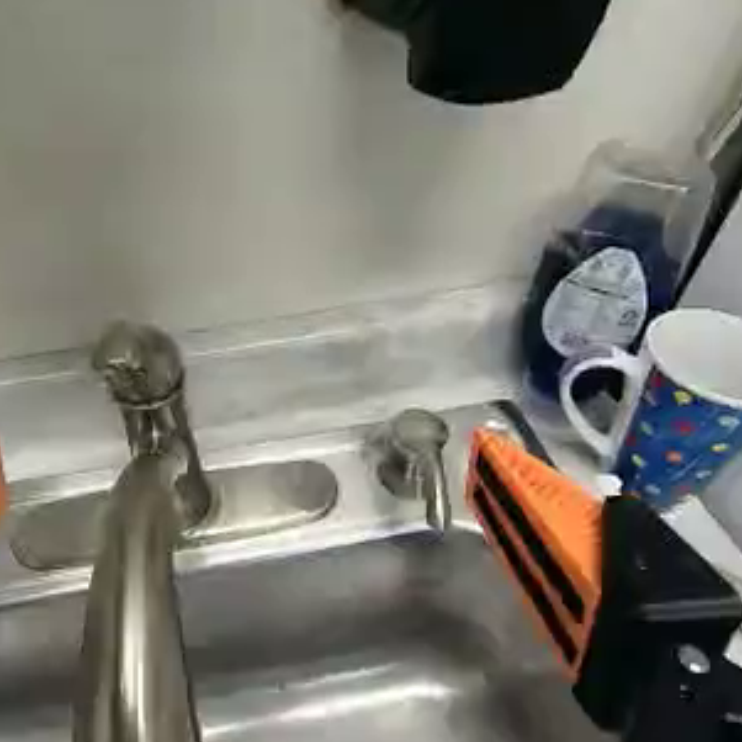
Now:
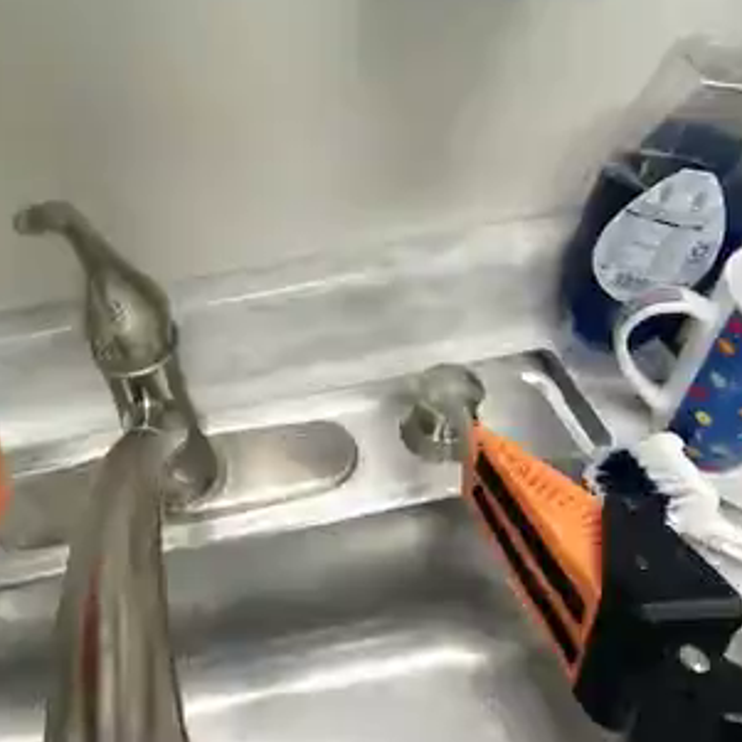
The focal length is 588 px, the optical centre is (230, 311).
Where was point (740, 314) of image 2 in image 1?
[658, 369]
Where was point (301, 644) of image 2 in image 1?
[285, 676]
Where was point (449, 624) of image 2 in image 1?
[421, 659]
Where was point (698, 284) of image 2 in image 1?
[630, 344]
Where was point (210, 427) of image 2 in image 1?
[206, 464]
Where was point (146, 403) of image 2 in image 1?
[155, 433]
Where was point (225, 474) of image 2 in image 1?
[219, 506]
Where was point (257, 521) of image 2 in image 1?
[248, 548]
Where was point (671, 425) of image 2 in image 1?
[614, 467]
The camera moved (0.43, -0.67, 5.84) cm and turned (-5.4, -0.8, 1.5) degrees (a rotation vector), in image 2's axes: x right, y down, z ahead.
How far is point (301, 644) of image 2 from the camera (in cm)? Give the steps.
Match in image 1: (285, 676)
Lens distortion: small
Without the rotation = (285, 676) rotated by (5.4, 0.8, -1.5) degrees = (299, 602)
Shift in y = 602 - 644 = -42 px
Pixels from centre = 602 - 311 = 291 px
Depth = (focal length * move down - pixels from centre * move ahead) / shift = (588 * (-0.67) - 291 * 5.84) / (-42) = (-393.96 - 1699.44) / (-42) = -2093.4 / (-42) = 49.8 cm
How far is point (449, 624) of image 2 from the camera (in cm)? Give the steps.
Match in image 1: (421, 659)
Lens distortion: small
Without the rotation = (421, 659) rotated by (5.4, 0.8, -1.5) degrees = (429, 584)
Shift in y = 584 - 624 = -40 px
Pixels from centre = 584 - 311 = 273 px
Depth = (focal length * move down - pixels from centre * move ahead) / shift = (588 * (-0.67) - 273 * 5.84) / (-40) = (-393.96 - 1594.32) / (-40) = -1988.28 / (-40) = 49.7 cm
